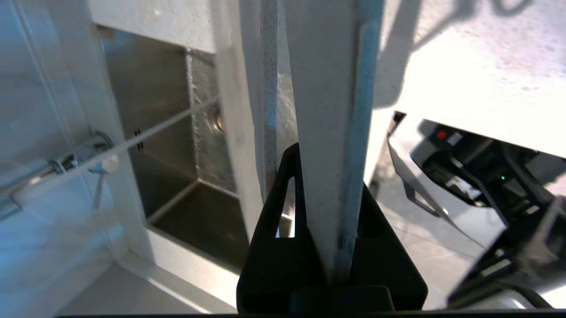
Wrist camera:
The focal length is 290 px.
- what depth is pixel (122, 40) at
Answer in centimetres. Answer in JSON.
- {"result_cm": 52.7}
- distance from camera to pixel (41, 111) (centimetres)? Answer in JSON.
- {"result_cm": 56.2}
- how far away is pixel (227, 188) from the camera in this shot
Answer in centimetres. Answer in JSON.
- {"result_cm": 91.4}
- Work out how far pixel (75, 51) is from the camera's viewpoint. Answer in centimetres. Answer in JSON.
- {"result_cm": 53.6}
- Which has the lower depth value, pixel (544, 28) or pixel (127, 14)? Answer in JSON.
- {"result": "pixel (544, 28)"}
- Distance from camera to pixel (176, 74): does it exceed 140 cm? Answer in JSON.
- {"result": false}
- How far is it from pixel (75, 51) over to pixel (41, 111) (centimetres)? Answer in JSON.
- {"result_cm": 14.3}
